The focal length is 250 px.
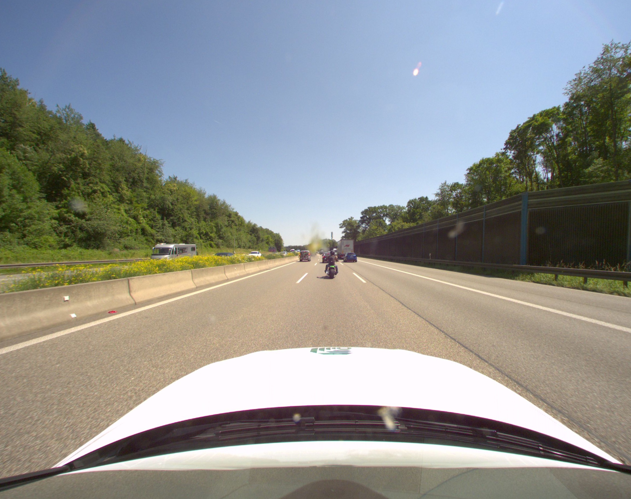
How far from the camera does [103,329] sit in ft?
17.8

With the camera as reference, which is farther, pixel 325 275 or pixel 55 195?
pixel 55 195

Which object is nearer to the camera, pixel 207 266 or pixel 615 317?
pixel 615 317

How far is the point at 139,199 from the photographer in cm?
5568

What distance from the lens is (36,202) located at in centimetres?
3212

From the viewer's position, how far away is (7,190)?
2772 centimetres

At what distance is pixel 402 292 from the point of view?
9.25 meters

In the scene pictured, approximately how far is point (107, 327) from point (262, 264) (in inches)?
699

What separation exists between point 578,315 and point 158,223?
61.7 metres

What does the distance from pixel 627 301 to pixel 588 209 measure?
824 centimetres

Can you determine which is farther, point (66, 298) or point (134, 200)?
point (134, 200)

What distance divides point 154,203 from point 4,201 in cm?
3117

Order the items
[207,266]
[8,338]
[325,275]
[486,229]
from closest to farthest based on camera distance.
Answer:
[8,338] < [207,266] < [325,275] < [486,229]

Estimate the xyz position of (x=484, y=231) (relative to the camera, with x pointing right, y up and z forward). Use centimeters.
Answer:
(1268, 131, 1827)

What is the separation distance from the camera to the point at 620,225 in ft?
37.7

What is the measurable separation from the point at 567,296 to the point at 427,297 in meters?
4.48

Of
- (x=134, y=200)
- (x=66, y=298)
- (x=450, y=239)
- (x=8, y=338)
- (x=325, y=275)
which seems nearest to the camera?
(x=8, y=338)

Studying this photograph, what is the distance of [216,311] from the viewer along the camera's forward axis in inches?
269

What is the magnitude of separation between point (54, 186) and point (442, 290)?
5308 cm

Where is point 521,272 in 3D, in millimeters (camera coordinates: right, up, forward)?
(11623, -1274, 13646)

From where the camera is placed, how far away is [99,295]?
6.92 m

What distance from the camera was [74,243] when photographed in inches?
1354

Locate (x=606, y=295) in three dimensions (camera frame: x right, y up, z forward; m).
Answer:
(9.50, -1.48, 7.74)
